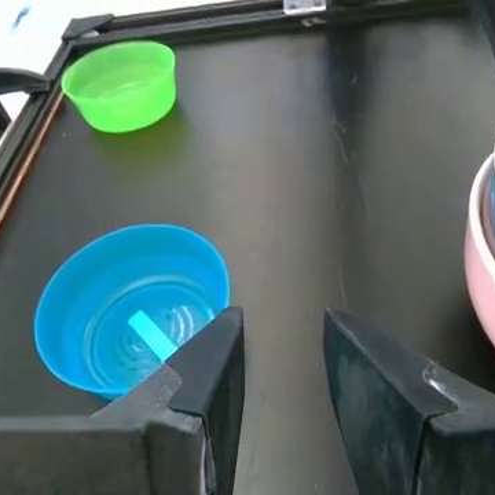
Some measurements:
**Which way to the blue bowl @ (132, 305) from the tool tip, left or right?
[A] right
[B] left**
[B]

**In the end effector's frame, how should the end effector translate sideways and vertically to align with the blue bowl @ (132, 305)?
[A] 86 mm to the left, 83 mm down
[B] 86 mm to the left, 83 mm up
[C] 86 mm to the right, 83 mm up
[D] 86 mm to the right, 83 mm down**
[A]

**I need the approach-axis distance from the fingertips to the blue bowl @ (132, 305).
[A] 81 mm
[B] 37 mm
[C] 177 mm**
[C]

